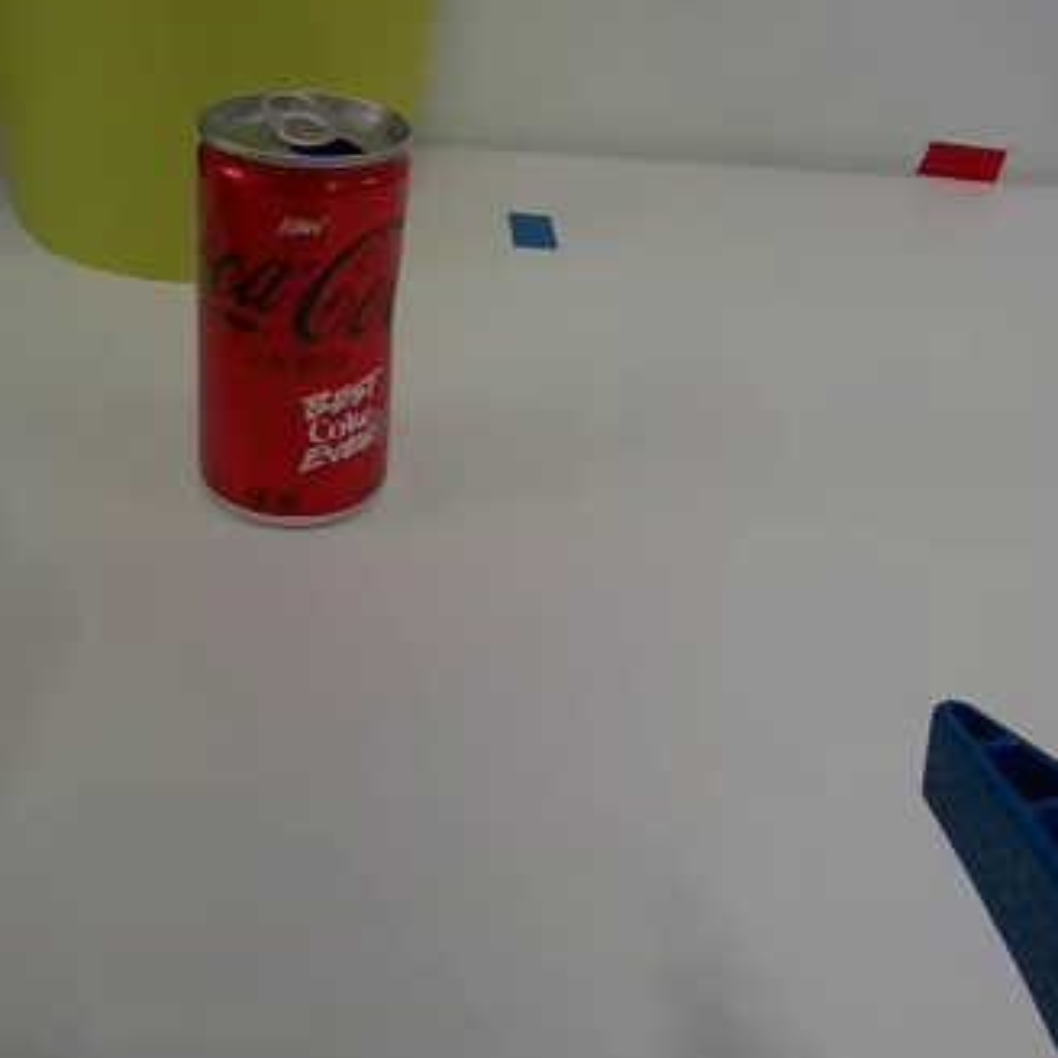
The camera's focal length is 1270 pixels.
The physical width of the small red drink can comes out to 0.05 m.
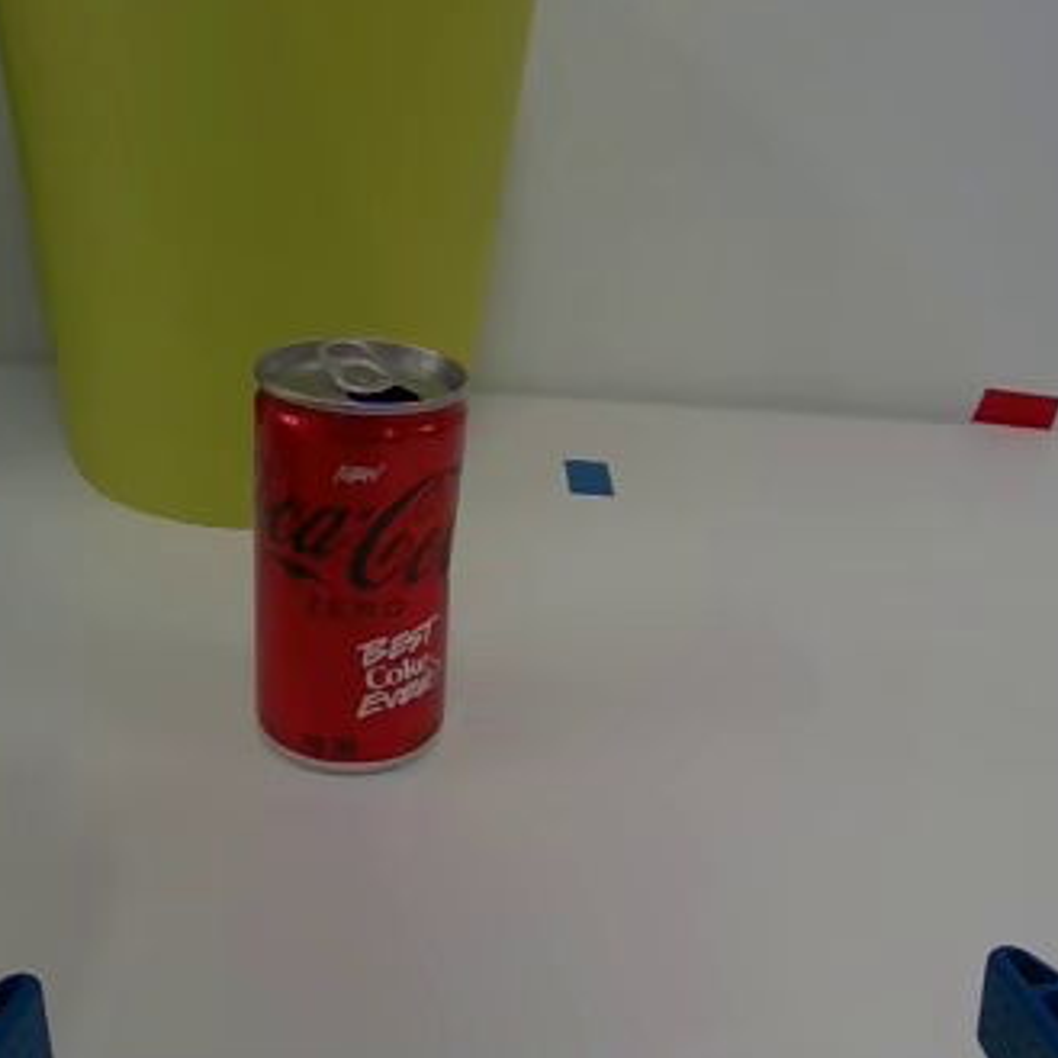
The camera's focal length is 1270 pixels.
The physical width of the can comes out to 0.05 m.
